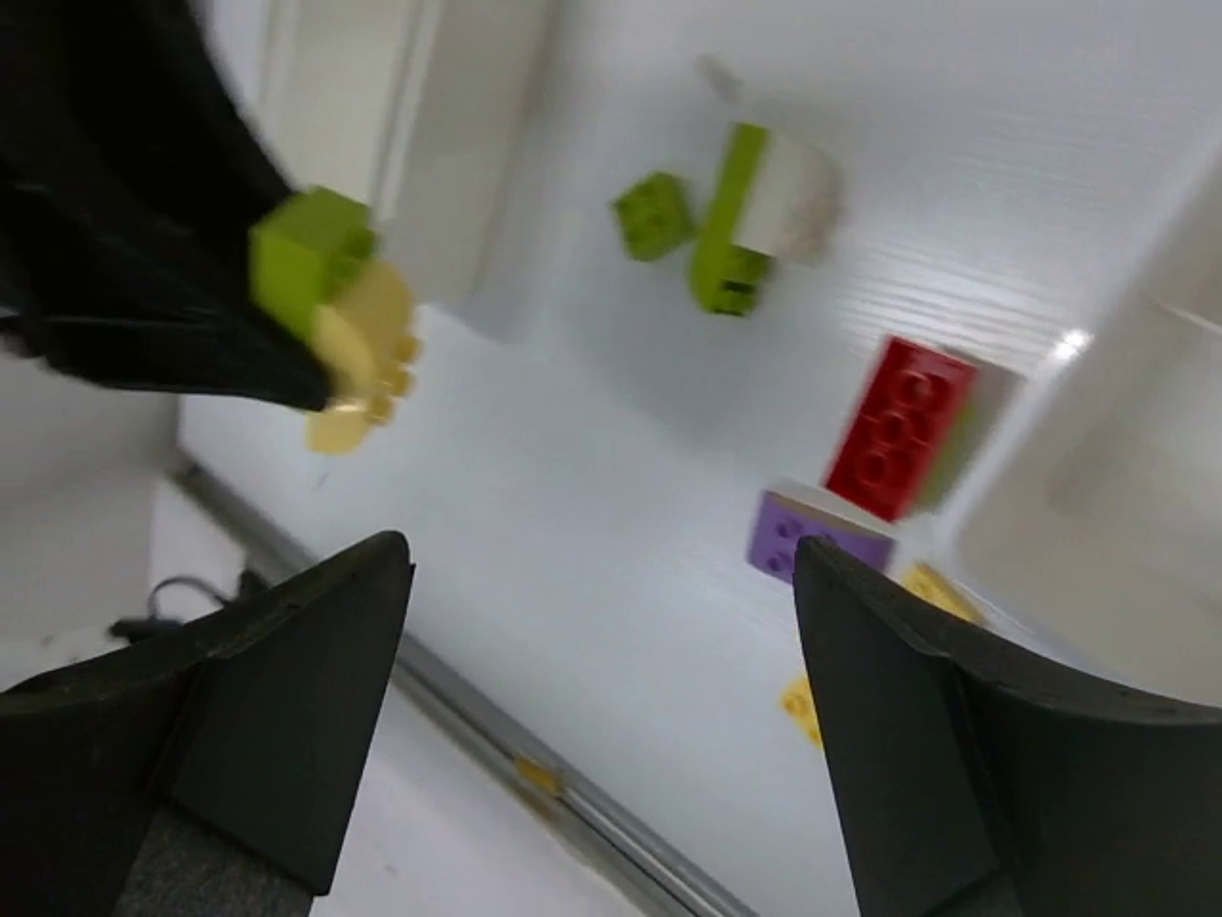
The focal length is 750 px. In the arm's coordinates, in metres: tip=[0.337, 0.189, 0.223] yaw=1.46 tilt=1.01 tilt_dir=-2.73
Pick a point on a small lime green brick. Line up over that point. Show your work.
Small lime green brick: pixel (312, 247)
Where the gripper would land: (894, 490)
Error right in the image ≈ -0.098 m
Error up in the image ≈ 0.073 m
Image right, in the arm's axes = (cos(yaw), sin(yaw)) = (cos(1.46), sin(1.46)) = (0.111, 0.994)
Image up, in the arm's axes = (-sin(yaw), cos(yaw)) = (-0.994, 0.111)
Move = error right × image right + error up × image up = -0.098 × (0.111, 0.994) + 0.073 × (-0.994, 0.111) = (-0.083, -0.089) m
Goal = tip + move = (0.337, 0.189) + (-0.083, -0.089) = (0.254, 0.100) m
Length of the move = √((-0.083)² + (-0.089)²) = 0.122 m
Lined up to begin with (within 0.02 m)? 0.122 ≥ 0.02, so no
